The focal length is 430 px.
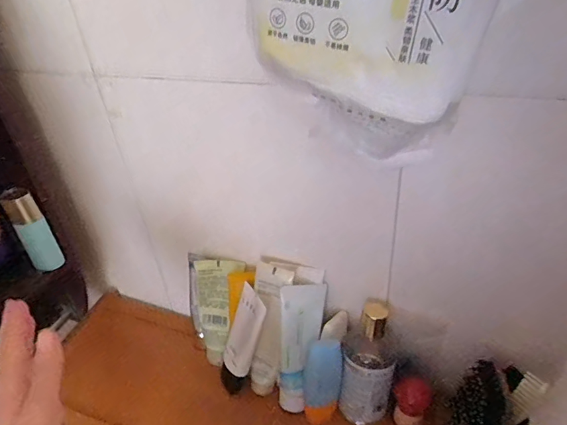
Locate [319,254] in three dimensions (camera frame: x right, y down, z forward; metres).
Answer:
(0.038, 0.045, 0.464)

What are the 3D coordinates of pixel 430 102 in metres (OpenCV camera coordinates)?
(0.078, -0.059, 0.235)

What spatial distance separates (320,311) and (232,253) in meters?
0.12

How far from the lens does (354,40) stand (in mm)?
232

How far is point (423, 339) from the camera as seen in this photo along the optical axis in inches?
18.42

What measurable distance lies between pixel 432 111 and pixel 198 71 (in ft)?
0.74

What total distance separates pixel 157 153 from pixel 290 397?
1.014 feet

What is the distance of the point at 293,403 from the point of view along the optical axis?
49.1cm

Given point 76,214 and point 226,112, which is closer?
point 226,112

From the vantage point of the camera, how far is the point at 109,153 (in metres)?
0.48

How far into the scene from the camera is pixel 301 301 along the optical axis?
47.6 cm

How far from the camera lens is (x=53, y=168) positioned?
21.04 inches

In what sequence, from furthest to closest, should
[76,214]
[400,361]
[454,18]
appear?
[76,214] > [400,361] > [454,18]

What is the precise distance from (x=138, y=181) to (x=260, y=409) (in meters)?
0.31

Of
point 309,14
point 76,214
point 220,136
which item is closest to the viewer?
point 309,14

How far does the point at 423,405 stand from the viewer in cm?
46.6

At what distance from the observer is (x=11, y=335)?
341 mm

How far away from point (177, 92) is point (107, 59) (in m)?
0.07

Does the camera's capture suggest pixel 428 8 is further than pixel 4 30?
No

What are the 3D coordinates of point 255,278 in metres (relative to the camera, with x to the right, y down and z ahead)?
(-0.032, 0.074, 0.488)

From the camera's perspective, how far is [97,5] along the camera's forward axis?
37.9 centimetres

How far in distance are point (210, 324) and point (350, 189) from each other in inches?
10.26
